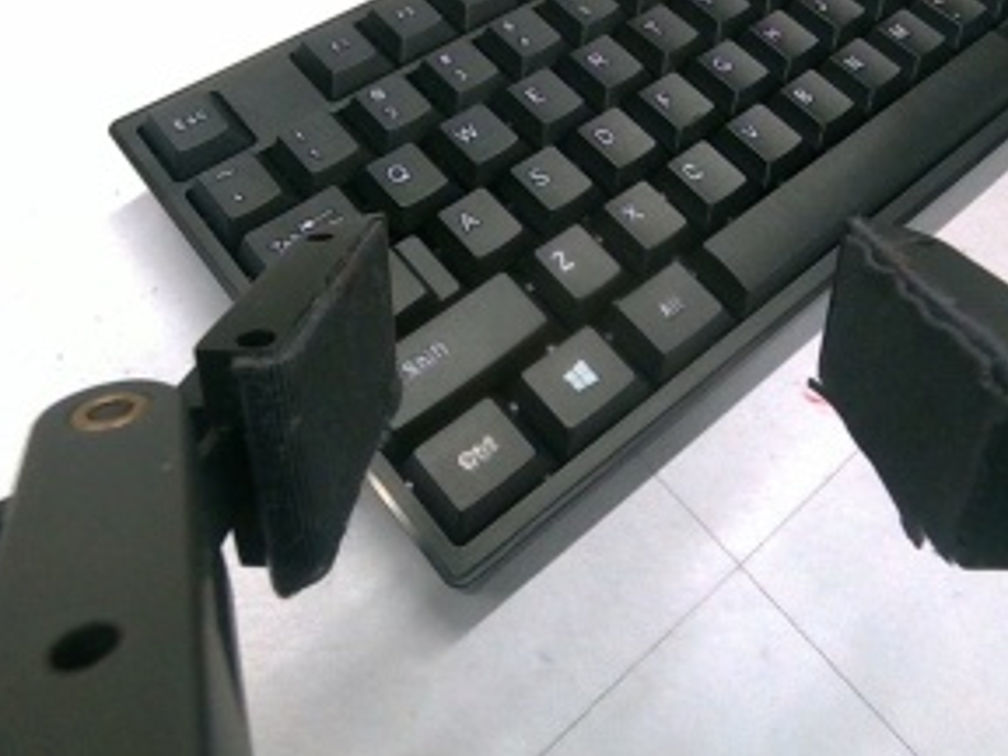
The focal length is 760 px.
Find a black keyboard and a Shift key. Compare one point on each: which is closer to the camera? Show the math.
Black keyboard: at (617, 110), depth ≈ 17.1 cm
Shift key: at (460, 351), depth ≈ 14.1 cm
Depths: 14.1 < 17.1
Answer: Shift key
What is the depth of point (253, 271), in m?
0.149
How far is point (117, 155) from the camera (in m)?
0.182
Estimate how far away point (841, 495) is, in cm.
15.1
